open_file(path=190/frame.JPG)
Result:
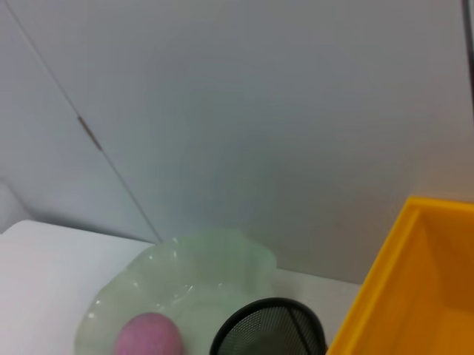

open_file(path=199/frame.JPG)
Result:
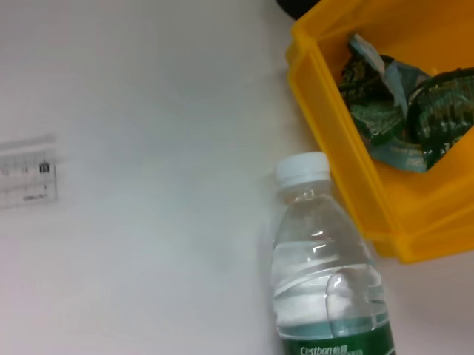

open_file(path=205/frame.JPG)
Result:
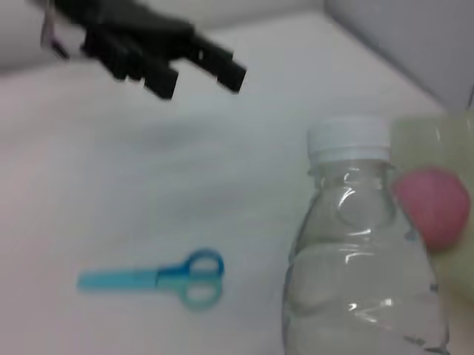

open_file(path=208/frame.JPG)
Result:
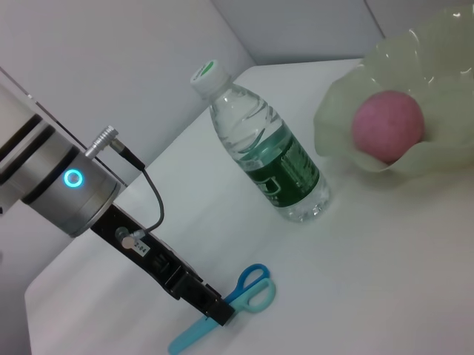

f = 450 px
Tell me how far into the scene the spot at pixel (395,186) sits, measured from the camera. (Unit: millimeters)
408 mm

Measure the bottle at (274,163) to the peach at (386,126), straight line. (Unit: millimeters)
104 mm

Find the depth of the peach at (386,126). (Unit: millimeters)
398 mm

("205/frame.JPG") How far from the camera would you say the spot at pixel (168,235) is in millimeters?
417 mm

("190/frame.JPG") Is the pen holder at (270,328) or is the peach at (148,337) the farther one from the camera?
the peach

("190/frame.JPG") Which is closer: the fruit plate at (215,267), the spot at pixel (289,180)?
the spot at pixel (289,180)

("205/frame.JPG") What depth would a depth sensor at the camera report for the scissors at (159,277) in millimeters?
373 mm

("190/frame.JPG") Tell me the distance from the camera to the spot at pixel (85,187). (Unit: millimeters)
639 mm

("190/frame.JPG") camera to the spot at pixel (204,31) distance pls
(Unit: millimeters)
336 mm

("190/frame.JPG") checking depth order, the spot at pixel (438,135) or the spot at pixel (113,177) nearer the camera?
the spot at pixel (438,135)

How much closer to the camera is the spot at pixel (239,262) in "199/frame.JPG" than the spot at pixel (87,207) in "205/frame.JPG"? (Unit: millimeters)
185 mm

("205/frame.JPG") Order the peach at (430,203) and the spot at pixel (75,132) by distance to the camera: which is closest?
the peach at (430,203)

